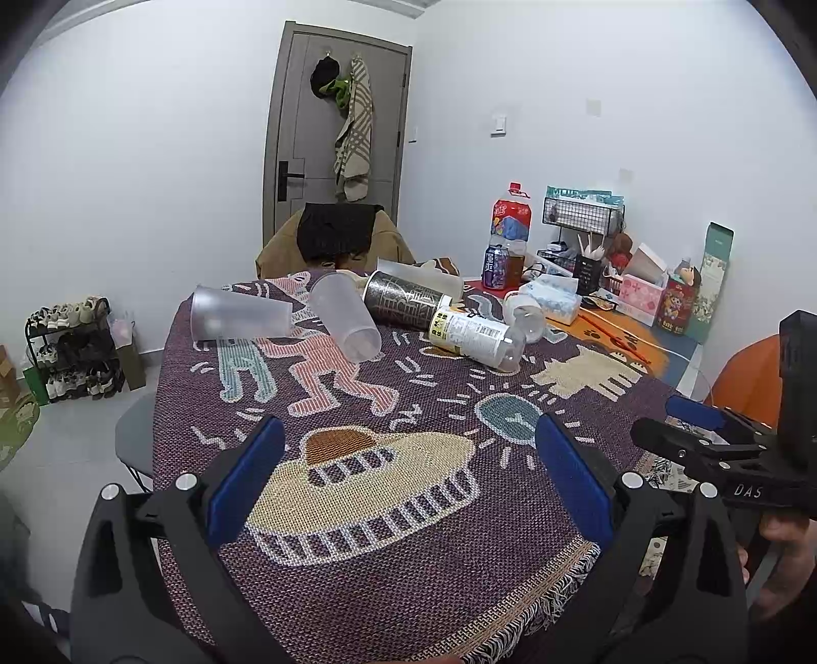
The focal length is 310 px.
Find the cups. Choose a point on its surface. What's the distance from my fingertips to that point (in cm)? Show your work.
Where the fingertips would meet: at (407, 410), depth ≈ 13.1 cm
Cups: at (345, 317), depth ≈ 42.2 cm
Ahead = object depth − fingertip depth = 42.2 − 13.1 = 29.1 cm
Right of the fingertips ≈ -8.5 cm
Down from the fingertips ≈ -4.9 cm
Total distance = √(ahead² + right² + down²) = √(29.1² + (-8.5)² + (-4.9)²) = 30.7 cm
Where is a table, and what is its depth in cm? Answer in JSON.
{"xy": [510, 562], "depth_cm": 17.4}
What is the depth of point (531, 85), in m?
0.990
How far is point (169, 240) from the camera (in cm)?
131.8
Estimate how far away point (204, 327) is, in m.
0.385
